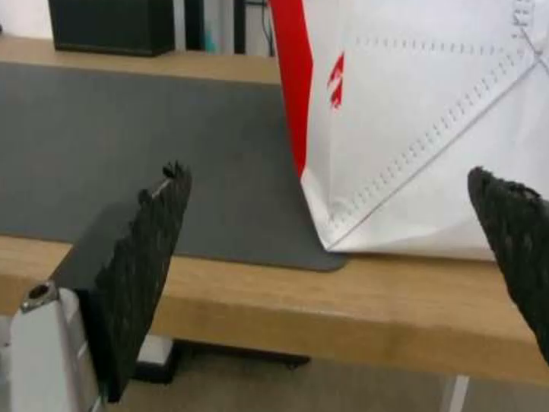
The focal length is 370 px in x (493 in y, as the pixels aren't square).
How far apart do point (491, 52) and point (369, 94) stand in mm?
64

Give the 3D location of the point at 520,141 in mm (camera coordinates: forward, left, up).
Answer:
(190, -133, 26)

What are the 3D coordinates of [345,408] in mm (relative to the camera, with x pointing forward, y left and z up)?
(1155, -222, -470)

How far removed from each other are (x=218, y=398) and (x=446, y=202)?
3.603ft

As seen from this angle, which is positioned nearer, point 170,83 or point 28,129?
point 28,129

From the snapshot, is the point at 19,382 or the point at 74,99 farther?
the point at 74,99

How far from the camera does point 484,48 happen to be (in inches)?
7.14

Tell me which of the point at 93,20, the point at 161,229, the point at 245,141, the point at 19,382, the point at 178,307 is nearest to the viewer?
the point at 19,382

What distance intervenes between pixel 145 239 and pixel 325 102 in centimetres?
13.6

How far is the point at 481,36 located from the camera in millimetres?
180

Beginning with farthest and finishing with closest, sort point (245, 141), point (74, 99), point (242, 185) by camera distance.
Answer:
point (74, 99) → point (245, 141) → point (242, 185)

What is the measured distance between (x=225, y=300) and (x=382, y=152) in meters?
0.111

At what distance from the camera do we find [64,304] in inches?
3.23

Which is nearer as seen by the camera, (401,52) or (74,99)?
(401,52)

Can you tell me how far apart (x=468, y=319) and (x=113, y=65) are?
0.656 m

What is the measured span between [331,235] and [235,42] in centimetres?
127.5

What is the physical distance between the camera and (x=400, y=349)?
20.6 centimetres

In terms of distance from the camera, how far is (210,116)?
472mm

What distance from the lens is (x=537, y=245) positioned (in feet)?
0.313

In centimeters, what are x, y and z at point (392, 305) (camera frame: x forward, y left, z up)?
(20.8, -6.7, -4.2)

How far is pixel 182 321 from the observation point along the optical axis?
0.747 ft

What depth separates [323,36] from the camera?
0.672ft

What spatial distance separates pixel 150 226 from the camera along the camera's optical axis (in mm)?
109
